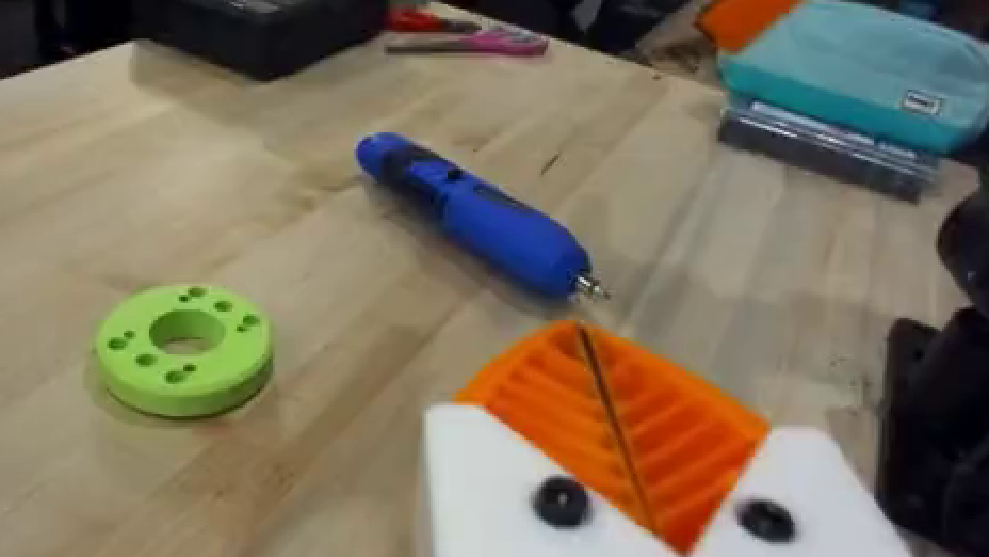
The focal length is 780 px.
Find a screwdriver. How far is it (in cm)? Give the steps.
Pixel: (489, 223)
Opposite edges: (466, 246), (501, 192)
Size in the image = √((501 - 466)² + (246 - 192)²) = 64 px
Real size ≈ 4.2 cm
Distance from the camera = focal length × real size / size in the image = 780 × 4.2 / 64 = 51.2 cm
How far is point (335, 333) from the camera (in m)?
0.449
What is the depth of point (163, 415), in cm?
37.4
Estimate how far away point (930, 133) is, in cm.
70.2
